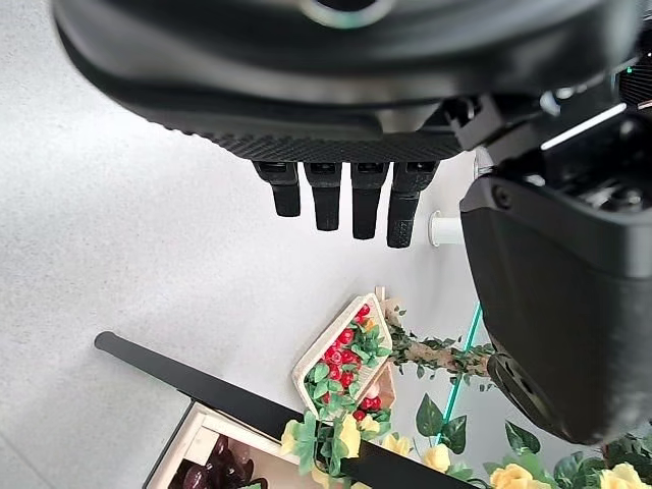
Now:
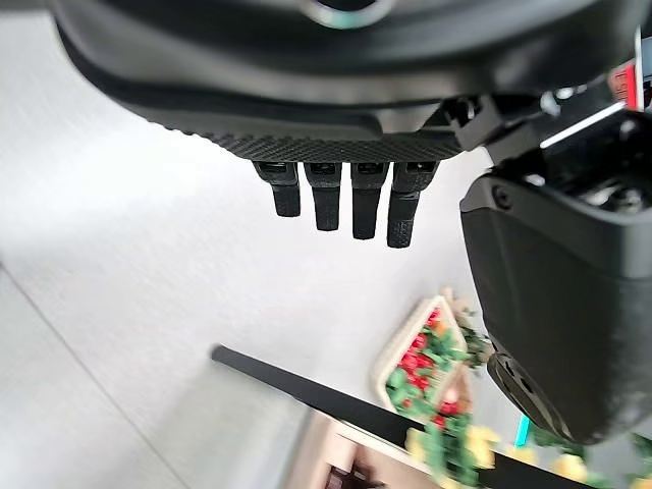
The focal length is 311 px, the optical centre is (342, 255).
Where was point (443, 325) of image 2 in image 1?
[372, 322]
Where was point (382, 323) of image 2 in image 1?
[309, 317]
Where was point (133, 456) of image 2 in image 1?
out of view
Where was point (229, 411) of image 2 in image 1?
[115, 405]
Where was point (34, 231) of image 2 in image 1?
out of view
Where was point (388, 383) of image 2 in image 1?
[308, 378]
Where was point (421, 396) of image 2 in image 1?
[342, 392]
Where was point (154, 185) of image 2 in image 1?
[31, 139]
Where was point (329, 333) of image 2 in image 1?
[247, 325]
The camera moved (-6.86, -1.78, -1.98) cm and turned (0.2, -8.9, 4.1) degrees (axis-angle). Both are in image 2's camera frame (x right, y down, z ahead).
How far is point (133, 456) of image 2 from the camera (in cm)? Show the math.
Same point in image 1: out of view, so can't triangulate
Estimated depth: about 51.3 cm
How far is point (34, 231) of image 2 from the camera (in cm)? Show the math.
Same point in image 1: out of view, so can't triangulate
Estimated depth: about 43.3 cm
